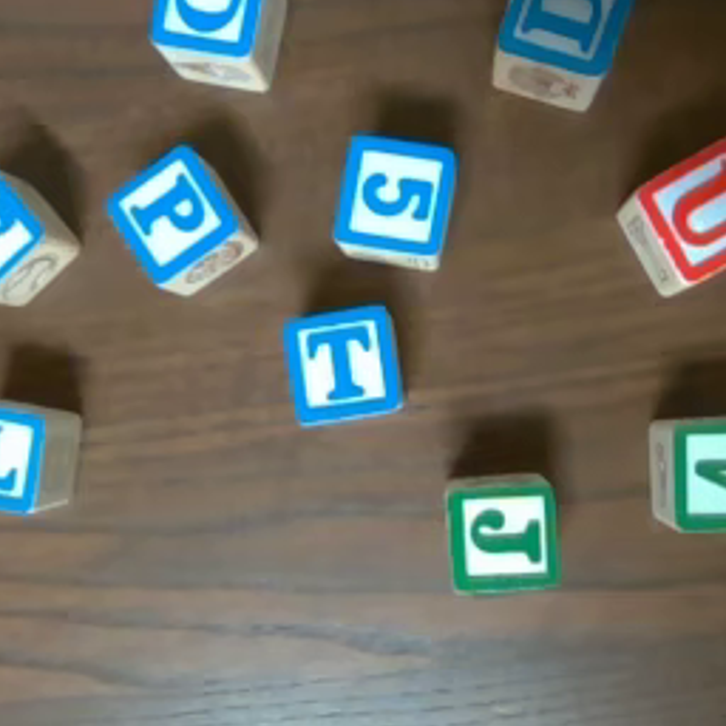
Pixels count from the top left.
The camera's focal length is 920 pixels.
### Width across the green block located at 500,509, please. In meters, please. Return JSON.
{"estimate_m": 0.029}

